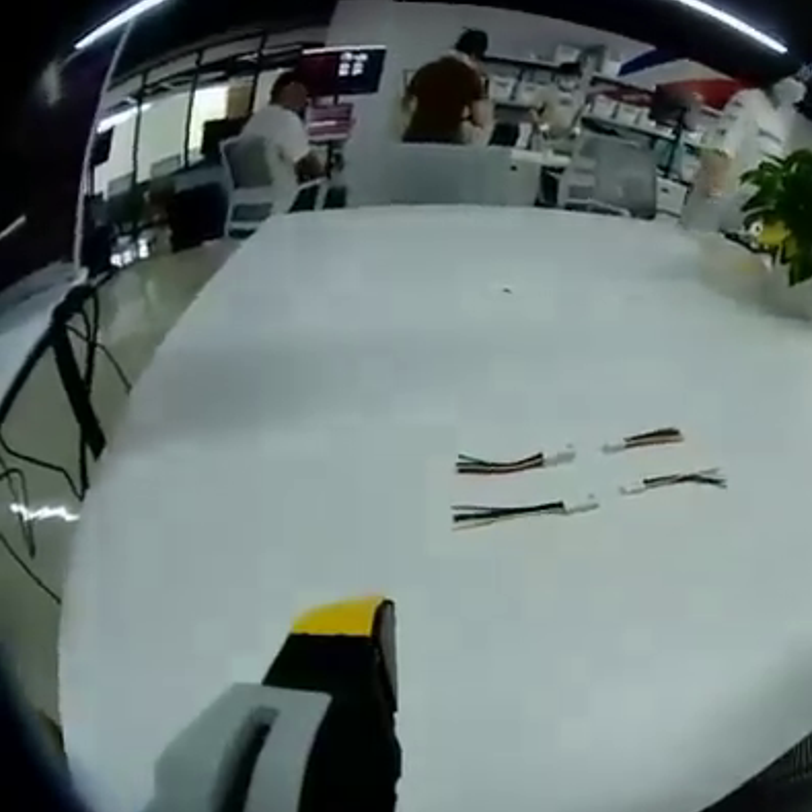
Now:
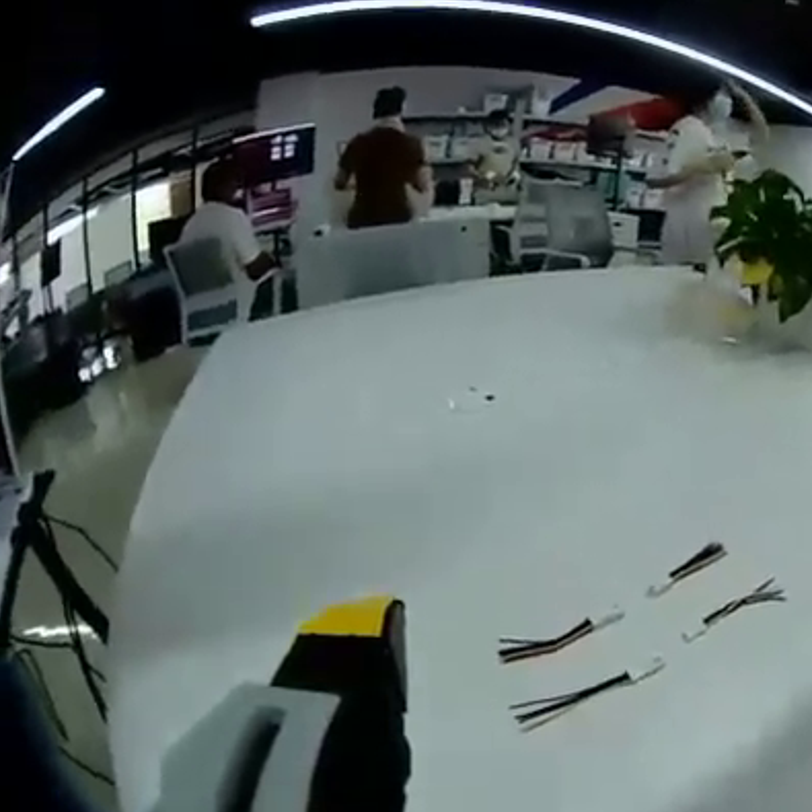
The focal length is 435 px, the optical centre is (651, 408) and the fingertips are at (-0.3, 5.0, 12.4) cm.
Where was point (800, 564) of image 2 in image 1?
[751, 464]
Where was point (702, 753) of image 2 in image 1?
[611, 587]
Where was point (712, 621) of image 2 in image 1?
[651, 484]
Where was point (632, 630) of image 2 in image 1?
[577, 472]
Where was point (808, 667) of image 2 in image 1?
[735, 545]
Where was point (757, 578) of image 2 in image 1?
[704, 464]
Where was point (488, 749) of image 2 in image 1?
[424, 541]
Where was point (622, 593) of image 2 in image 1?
[577, 441]
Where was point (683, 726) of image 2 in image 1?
[600, 559]
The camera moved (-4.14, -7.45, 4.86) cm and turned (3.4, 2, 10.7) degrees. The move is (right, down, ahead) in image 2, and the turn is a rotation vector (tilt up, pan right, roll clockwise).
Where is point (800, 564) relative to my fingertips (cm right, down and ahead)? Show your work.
Match in image 1: (751, 464)
Lens distortion: too large to triangulate
Depth ≈ 34.2 cm
Right of the camera ≈ 12.9 cm
Down from the camera ≈ 13.4 cm
Offset = (right, down, depth) - fingertips = (12.9, 13.4, 34.2) - (-0.3, 5.0, 12.4) = (13.2, 8.4, 21.8) cm
Is that point where the fingertips would close? no
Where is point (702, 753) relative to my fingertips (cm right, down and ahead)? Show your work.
Match in image 1: (611, 587)
Lens distortion: too large to triangulate
Depth ≈ 19.6 cm
Right of the camera ≈ 3.0 cm
Down from the camera ≈ 20.4 cm
Offset = (right, down, depth) - fingertips = (3.0, 20.4, 19.6) - (-0.3, 5.0, 12.4) = (3.3, 15.4, 7.2) cm
Is that point where the fingertips would close? no
